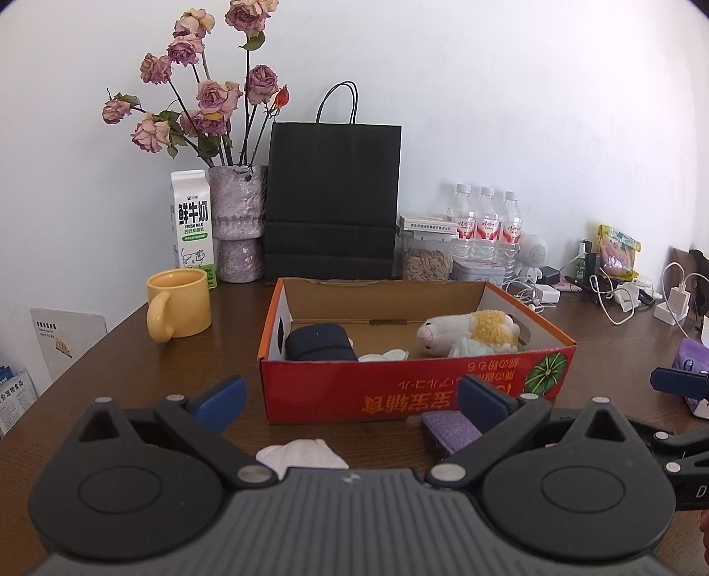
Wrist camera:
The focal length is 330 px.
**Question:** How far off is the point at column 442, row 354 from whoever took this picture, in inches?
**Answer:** 14.8 inches.

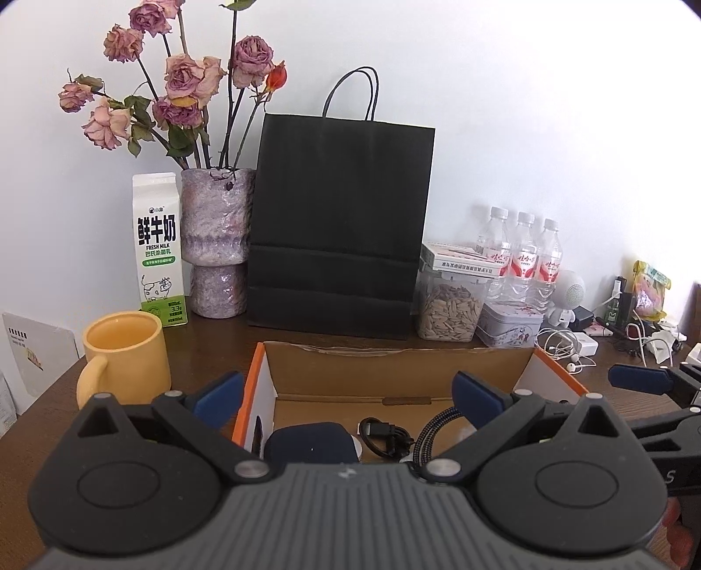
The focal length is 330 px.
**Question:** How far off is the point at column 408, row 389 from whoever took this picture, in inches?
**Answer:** 13.8 inches.

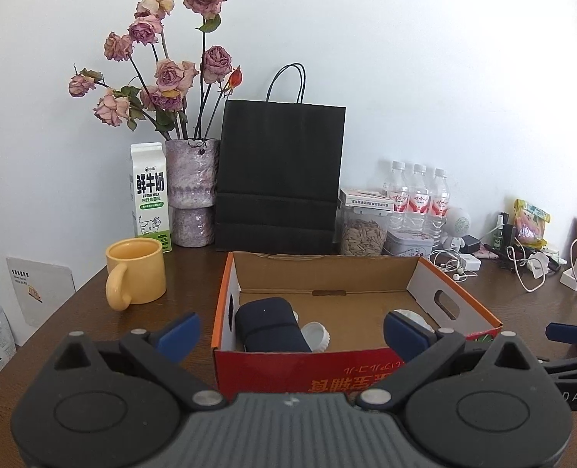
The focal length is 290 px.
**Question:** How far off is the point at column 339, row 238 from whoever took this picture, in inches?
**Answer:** 26.1 inches.

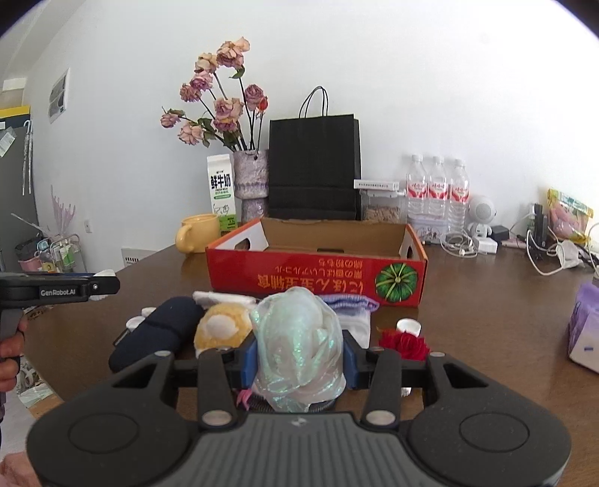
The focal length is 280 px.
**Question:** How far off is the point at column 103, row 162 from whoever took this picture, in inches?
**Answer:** 45.0 inches.

